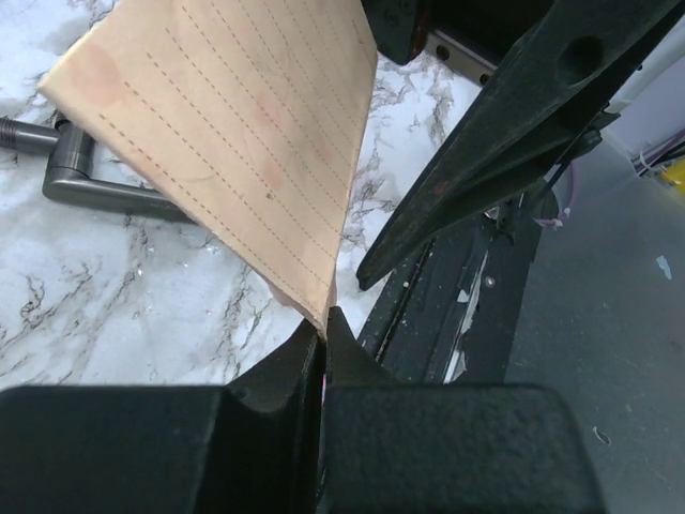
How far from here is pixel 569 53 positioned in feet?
0.293

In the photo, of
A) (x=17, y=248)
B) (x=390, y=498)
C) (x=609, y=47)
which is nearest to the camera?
(x=390, y=498)

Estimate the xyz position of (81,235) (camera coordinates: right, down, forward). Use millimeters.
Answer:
(-189, -19, 297)

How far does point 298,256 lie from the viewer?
0.098 meters

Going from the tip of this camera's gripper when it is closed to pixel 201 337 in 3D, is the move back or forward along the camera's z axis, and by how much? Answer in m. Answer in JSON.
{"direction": "forward", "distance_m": 0.156}

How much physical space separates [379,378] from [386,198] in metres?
0.372

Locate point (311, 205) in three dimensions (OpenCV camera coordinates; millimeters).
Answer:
(-9, -14, 105)

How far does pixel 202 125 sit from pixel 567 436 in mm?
73

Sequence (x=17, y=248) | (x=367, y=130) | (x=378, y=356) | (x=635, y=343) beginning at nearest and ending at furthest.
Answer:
(x=17, y=248) < (x=378, y=356) < (x=367, y=130) < (x=635, y=343)

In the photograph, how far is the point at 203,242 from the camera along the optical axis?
334 mm

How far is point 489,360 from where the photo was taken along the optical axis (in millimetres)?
412

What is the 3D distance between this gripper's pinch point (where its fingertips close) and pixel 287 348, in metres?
0.046

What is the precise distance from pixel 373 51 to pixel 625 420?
1.644 feet

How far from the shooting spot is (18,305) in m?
0.263

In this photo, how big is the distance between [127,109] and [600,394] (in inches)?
21.05

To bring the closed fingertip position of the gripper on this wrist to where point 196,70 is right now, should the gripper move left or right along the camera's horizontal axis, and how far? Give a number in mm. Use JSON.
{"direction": "left", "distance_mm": 21}

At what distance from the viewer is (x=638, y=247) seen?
62.3 cm

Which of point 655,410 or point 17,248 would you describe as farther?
point 655,410

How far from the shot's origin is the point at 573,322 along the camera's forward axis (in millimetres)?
490

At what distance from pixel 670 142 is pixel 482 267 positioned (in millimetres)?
501

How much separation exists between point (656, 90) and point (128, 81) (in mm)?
837

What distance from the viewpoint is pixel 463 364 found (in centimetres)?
39.6

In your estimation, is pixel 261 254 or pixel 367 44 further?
pixel 367 44

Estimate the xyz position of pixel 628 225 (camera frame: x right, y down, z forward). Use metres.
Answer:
(0.434, -0.056, 0.638)

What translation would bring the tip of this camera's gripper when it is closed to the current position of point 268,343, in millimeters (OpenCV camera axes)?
(-54, 44, 176)

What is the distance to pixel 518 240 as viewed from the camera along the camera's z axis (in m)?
0.507
